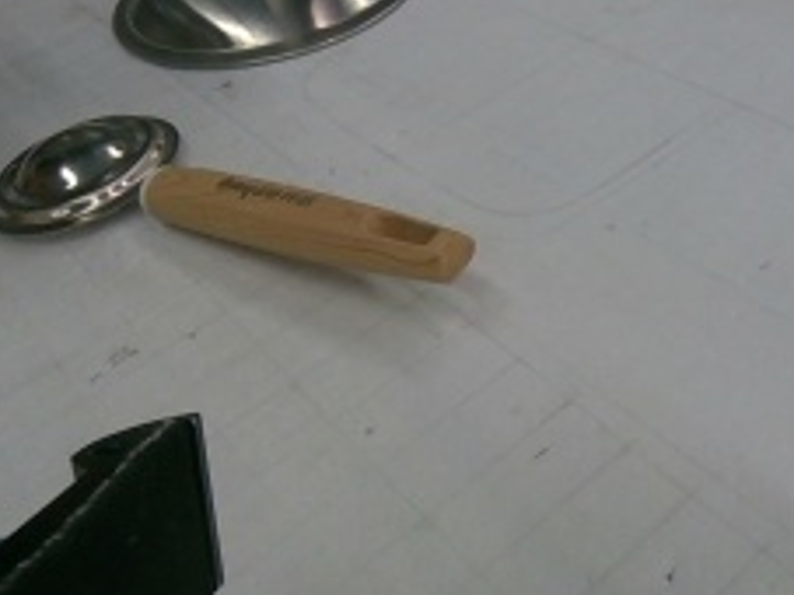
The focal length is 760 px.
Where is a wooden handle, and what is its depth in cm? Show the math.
Location: (316, 225)
Endpoints: (300, 255), (314, 194)
Span in pixels = √((314 - 300)² + (255 - 194)²) = 63 px
True span ≈ 1.8 cm
Depth = focal length × true span / span in pixels = 760 × 1.8 / 63 = 21.7 cm
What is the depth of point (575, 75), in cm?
28.5
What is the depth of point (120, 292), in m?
0.237
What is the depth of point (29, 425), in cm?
20.7
